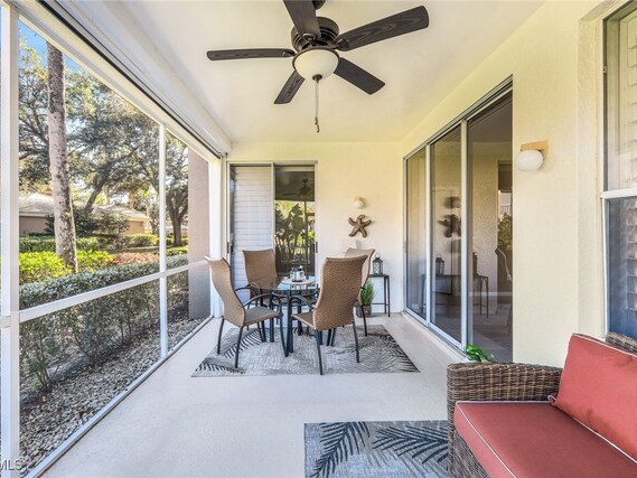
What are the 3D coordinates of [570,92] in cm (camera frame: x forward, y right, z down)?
(176, 145, -85)

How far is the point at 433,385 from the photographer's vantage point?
8.27ft

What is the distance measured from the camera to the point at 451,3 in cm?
187

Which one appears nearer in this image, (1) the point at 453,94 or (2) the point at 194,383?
(2) the point at 194,383

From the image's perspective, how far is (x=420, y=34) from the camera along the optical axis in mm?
2133

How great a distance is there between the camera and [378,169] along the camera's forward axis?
15.7 feet

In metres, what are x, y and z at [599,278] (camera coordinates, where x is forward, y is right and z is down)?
(1.69, 1.54, 0.22)

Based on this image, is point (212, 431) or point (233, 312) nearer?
point (212, 431)

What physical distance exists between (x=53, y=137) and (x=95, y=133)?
429mm

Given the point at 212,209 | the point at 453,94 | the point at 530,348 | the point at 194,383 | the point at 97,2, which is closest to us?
the point at 97,2

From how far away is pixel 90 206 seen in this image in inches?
83.7

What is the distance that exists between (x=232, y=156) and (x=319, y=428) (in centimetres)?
398

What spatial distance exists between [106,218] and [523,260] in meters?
3.22

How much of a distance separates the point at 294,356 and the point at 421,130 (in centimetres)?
324

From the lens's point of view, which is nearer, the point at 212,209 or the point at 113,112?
the point at 113,112

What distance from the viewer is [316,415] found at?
207cm

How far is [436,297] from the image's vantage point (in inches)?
146

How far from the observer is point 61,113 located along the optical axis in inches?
73.4

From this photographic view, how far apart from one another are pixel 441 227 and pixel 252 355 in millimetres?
2640

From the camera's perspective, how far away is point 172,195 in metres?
3.61

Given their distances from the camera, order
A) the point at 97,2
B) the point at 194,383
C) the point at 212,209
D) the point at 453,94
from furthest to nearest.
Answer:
the point at 212,209 → the point at 453,94 → the point at 194,383 → the point at 97,2

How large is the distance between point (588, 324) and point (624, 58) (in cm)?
143

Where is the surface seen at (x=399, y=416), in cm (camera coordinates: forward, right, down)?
(209, 56, 126)
